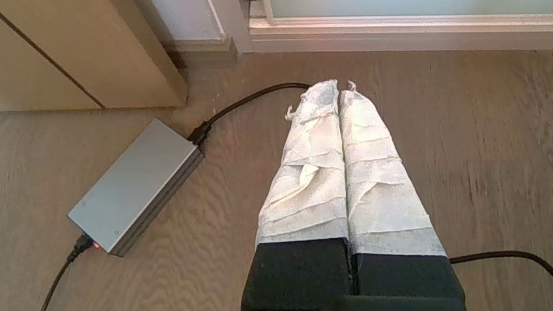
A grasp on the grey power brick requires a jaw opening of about 116 millimeters.
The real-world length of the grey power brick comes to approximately 220 millimeters.
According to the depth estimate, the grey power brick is 715 millimeters from the camera.
